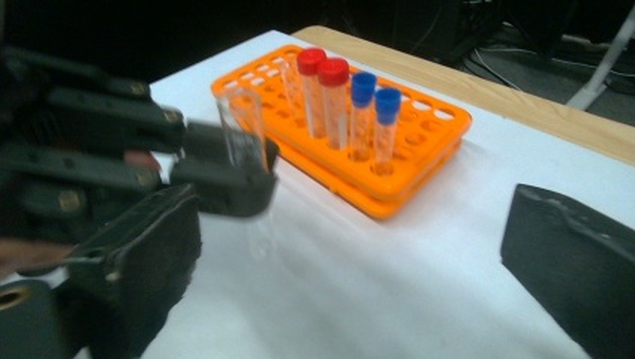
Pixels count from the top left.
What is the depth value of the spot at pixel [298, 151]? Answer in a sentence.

The spot at pixel [298, 151] is at a depth of 29.8 cm.

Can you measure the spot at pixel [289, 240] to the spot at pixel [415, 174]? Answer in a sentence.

A string stretched from the spot at pixel [289, 240] to the spot at pixel [415, 174] would measure 11.1 cm.

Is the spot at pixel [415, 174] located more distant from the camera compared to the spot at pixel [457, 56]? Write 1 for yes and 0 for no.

0

